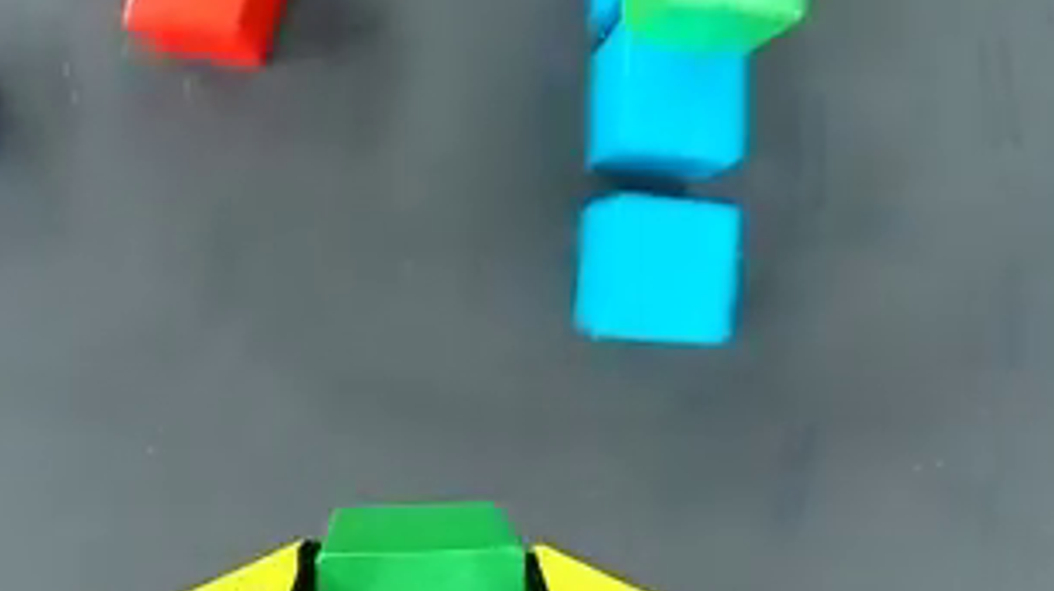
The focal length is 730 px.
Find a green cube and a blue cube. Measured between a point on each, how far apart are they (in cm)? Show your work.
Green cube: pixel (419, 582), depth ≈ 9.4 cm
Blue cube: pixel (658, 260), depth ≈ 15.3 cm
Gap in the image plane ≈ 6.7 cm
Depth gap = 15.3 - 9.4 = 5.9 cm
Total distance = √(gap in the image plane² + depth gap²) = √(6.7² + 5.9²) = 8.9 cm
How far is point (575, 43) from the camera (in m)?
0.180
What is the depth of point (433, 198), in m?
0.180
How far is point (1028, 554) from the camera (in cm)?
18.8
